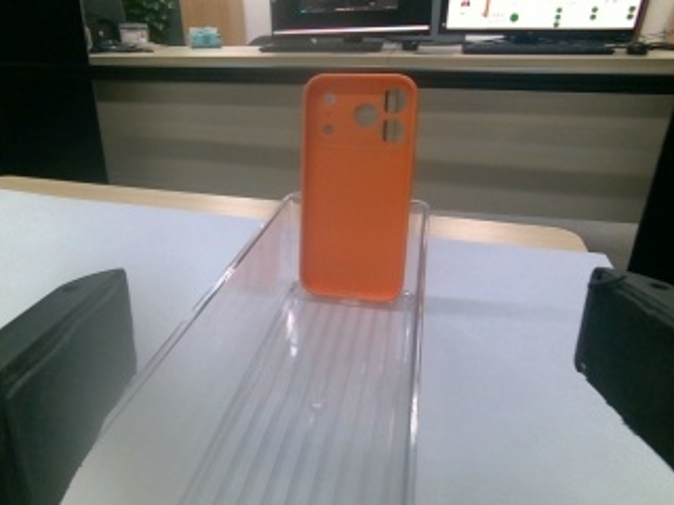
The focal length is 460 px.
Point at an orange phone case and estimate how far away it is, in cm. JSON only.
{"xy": [361, 106], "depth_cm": 30.2}
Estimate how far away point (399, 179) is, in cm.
30.8
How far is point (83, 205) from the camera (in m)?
0.52
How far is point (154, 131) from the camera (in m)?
1.68
